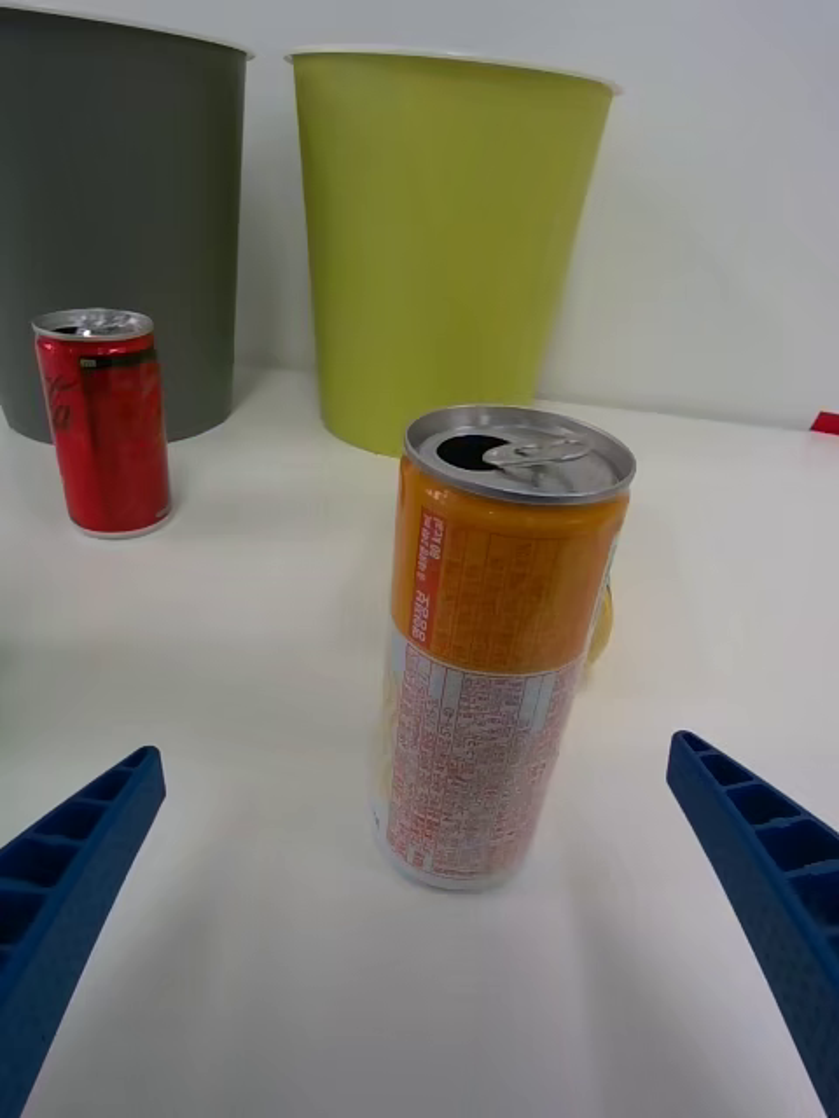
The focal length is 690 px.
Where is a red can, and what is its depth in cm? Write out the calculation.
Location: (105, 421)
Edge pixels: (89, 310), (126, 534)
Size in the image = √((126 − 89)² + (534 − 310)²) = 227 px
Actual size ≈ 11.1 cm
Depth = focal length × actual size ÷ size in the image = 690 × 11.1 ÷ 227 = 33.7 cm
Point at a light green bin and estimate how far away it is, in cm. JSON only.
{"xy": [446, 247], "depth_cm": 39.5}
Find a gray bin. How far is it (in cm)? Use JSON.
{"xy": [123, 229], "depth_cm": 37.7}
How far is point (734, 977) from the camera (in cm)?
19.1
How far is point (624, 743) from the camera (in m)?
0.265
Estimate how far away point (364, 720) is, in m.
0.263
